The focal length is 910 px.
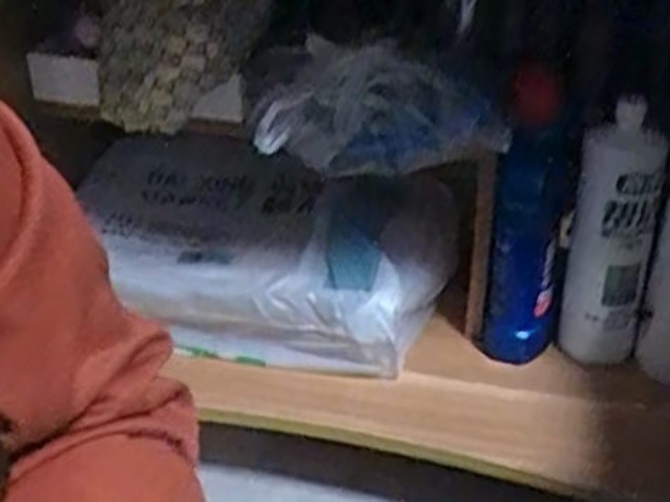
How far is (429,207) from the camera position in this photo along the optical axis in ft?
3.140

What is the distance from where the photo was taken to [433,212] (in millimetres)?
955

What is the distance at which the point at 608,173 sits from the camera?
794 millimetres

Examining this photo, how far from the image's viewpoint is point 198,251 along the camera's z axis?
3.032 feet

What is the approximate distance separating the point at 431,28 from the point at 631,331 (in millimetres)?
346

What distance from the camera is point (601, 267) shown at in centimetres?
84.7

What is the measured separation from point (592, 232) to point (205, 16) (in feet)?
1.304

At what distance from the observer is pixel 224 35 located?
80.9 cm

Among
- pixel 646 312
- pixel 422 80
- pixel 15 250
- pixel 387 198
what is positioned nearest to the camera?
pixel 15 250

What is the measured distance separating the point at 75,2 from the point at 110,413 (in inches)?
27.11

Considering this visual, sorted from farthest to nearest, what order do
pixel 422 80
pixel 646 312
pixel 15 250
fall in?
pixel 646 312 > pixel 422 80 > pixel 15 250

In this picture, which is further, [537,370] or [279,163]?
[279,163]

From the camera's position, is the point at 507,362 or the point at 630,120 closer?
the point at 630,120

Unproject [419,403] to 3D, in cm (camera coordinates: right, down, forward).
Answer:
(8.1, 14.6, 87.5)

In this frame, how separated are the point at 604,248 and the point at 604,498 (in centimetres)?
22.4

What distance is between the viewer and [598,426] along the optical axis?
82.6 centimetres

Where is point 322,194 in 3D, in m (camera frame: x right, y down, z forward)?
(-0.013, -0.062, 0.984)

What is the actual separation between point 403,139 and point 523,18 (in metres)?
0.184

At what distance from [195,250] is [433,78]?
308 millimetres

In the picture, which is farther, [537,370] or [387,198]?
[387,198]

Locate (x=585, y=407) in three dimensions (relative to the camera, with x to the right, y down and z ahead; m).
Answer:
(0.233, 0.146, 0.846)

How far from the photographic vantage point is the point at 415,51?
0.790 m

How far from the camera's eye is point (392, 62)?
796 millimetres
